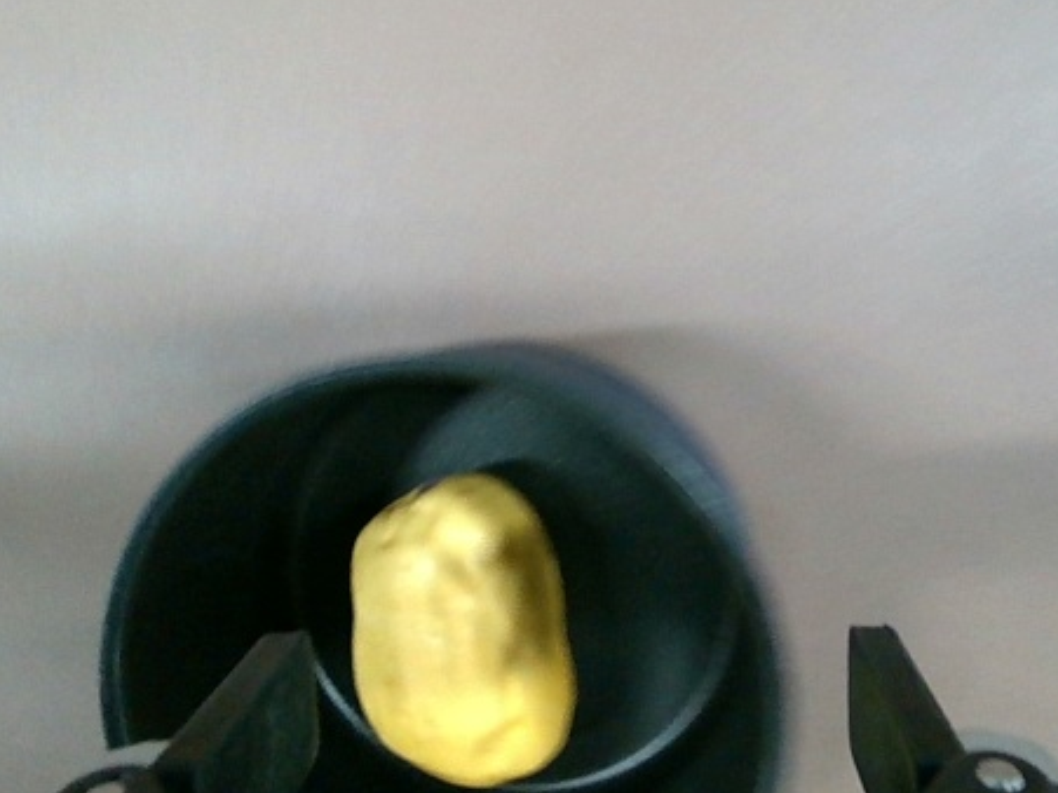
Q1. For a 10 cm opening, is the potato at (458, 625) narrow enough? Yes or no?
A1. yes

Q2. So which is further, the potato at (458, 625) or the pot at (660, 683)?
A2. the pot

